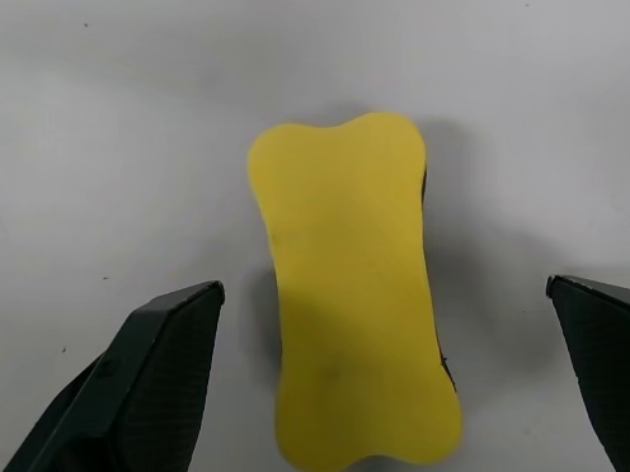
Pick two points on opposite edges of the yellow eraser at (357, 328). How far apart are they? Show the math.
True span ≈ 6.4 cm
Opposite edges: (337, 125), (371, 455)
Apparent span = √((371 - 337)² + (455 - 125)²) = 332 px
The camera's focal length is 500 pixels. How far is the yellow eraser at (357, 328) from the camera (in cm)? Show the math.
Depth = focal length · true span / apparent span = 500 · 6.4 / 332 = 9.6 cm
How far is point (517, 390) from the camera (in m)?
0.11
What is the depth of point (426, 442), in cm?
9.0
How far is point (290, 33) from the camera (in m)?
0.13
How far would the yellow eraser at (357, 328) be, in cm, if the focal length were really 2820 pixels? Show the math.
Depth = focal length · true span / apparent span = 2820 · 6.4 / 332 = 54.4 cm
